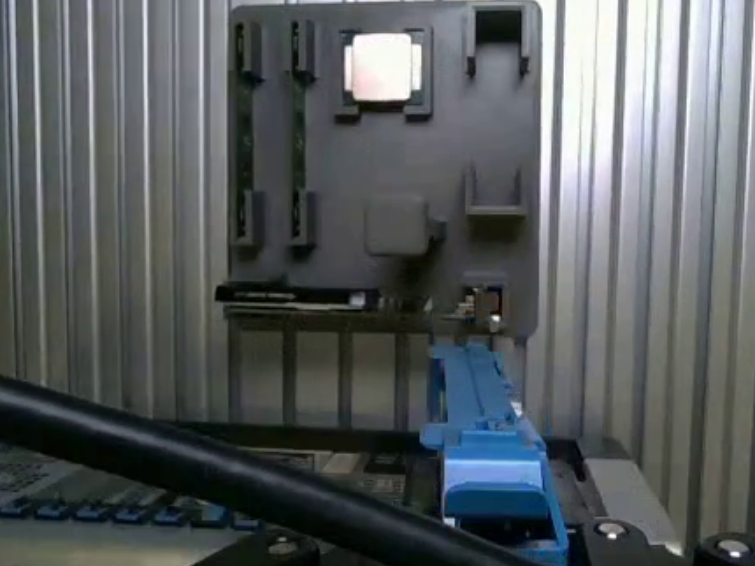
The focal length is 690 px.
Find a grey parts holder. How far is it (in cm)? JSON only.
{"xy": [385, 176], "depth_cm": 45.9}
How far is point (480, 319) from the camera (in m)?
0.405
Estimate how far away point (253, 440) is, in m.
0.461
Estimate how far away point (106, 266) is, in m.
0.486
